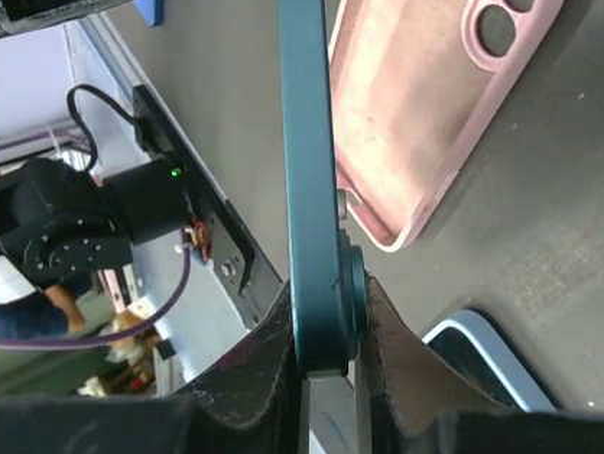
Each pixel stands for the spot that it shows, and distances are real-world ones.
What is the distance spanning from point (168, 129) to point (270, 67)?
0.208 meters

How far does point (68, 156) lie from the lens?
2.589ft

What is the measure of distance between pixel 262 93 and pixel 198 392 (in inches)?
10.61

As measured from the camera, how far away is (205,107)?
41.2cm

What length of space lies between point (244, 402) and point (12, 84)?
29.87 inches

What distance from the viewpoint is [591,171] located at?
0.540ft

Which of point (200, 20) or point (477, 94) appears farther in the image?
point (200, 20)

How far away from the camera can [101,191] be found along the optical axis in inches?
18.12

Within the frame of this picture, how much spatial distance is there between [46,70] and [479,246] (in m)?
0.669

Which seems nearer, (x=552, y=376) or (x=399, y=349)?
(x=399, y=349)

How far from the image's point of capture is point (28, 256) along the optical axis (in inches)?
16.13

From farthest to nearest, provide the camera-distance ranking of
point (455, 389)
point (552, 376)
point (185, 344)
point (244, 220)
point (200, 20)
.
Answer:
point (185, 344) → point (244, 220) → point (200, 20) → point (552, 376) → point (455, 389)

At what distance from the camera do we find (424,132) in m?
0.220

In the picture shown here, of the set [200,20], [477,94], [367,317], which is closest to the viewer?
[367,317]

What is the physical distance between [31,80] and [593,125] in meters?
0.725

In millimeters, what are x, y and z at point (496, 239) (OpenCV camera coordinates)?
(75, 5, 212)

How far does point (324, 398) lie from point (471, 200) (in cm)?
27.0

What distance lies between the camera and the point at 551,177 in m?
0.178

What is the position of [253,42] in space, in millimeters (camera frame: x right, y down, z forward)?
(-26, -102, 313)

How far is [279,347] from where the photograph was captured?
3.78 inches

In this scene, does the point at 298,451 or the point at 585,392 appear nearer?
the point at 298,451

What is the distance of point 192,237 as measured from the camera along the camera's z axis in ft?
1.790

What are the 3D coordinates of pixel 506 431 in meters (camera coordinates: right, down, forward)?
(0.012, 0.012, 0.033)
